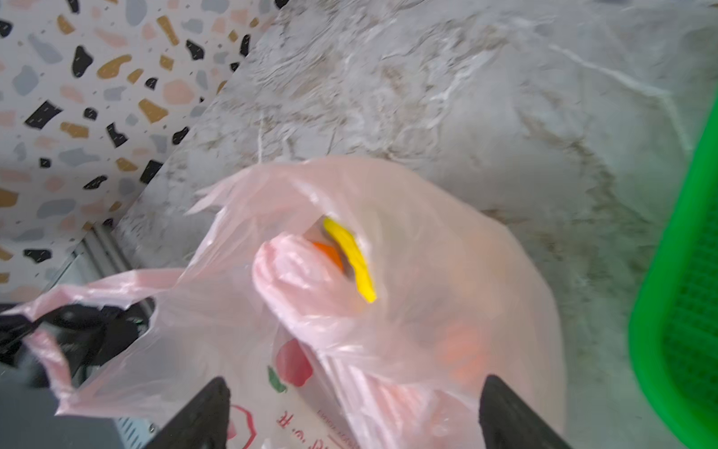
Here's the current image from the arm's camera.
the point at x=696, y=306 compared to the point at x=285, y=159, nearer: the point at x=696, y=306
the point at x=109, y=185 depth from viewpoint: 63.0 centimeters
range to the point at x=224, y=159: 56.2 centimeters
which farther the point at x=659, y=186 or the point at x=684, y=403: the point at x=659, y=186
